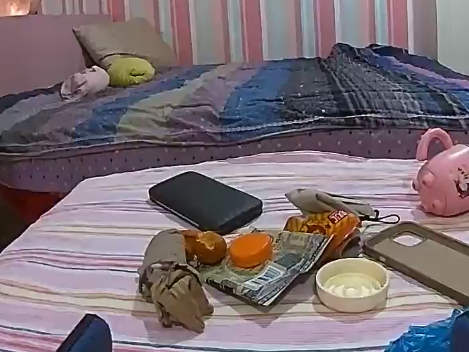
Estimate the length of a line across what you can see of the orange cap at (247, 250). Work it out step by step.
True size ≈ 4.1 cm
Edges: (228, 252), (272, 248)
Size in the image = √((272 − 228)² + (252 − 248)²) = 44 px
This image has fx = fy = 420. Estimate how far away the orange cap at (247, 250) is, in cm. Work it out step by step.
Depth = focal length × true size / size in the image = 420 × 4.1 / 44 = 39.1 cm
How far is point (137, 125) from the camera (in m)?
1.128
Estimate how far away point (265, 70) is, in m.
1.923
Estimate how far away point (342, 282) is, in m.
0.345
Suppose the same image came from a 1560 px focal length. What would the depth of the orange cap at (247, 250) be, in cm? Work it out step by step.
Depth = focal length × true size / size in the image = 1560 × 4.1 / 44 = 145.4 cm
